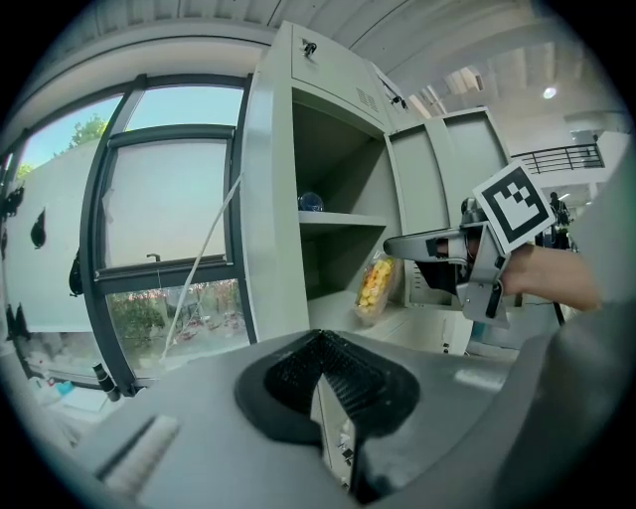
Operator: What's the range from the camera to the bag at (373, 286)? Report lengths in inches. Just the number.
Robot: 7.7
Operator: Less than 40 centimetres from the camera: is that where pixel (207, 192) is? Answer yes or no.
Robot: No
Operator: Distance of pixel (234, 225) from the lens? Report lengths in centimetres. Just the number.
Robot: 69.8
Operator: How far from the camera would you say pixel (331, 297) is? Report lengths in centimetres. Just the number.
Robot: 44.9
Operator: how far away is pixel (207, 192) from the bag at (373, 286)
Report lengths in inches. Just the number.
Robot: 36.7
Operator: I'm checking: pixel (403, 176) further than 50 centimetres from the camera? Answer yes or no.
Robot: No
